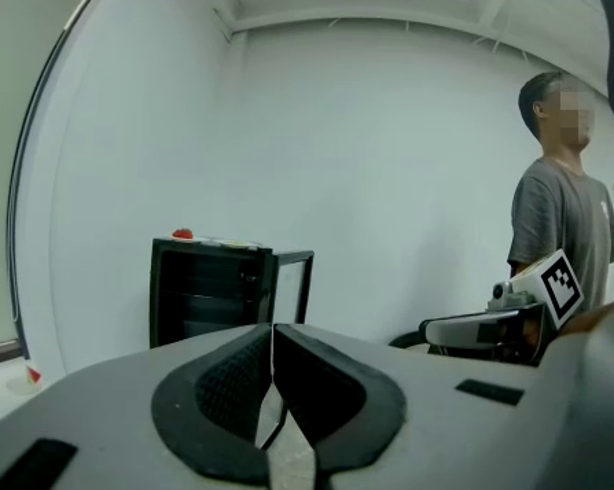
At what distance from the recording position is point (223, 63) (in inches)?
46.30

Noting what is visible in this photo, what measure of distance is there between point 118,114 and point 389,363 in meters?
1.133

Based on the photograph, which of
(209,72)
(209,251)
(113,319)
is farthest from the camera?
(209,72)

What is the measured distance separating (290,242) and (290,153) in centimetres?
56.5

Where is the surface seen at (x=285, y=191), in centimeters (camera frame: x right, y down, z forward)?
(-13.1, -33.0, 123.9)

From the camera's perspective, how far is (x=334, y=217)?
4.009 ft

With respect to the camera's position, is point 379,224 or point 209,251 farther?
point 379,224

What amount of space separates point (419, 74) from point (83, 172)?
2026 mm

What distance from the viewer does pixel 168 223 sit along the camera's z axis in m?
0.985

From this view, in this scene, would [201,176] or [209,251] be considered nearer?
[209,251]

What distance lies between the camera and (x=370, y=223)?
1.206 metres

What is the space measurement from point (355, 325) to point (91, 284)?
1370mm

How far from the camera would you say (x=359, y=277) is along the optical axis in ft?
4.017

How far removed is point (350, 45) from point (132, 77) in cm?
147.9

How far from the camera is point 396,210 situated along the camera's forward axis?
1.193m

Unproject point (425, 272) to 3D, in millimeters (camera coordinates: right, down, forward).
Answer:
(708, 172, 1200)

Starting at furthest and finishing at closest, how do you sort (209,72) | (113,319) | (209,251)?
(209,72)
(113,319)
(209,251)

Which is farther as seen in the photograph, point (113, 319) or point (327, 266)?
point (327, 266)

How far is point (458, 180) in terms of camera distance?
3.823ft

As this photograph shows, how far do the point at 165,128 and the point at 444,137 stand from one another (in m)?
1.688

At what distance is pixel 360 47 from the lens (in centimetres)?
114.5

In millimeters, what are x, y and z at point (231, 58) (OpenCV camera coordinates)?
(-549, -1486, 1188)

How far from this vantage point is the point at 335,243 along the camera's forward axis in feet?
4.027
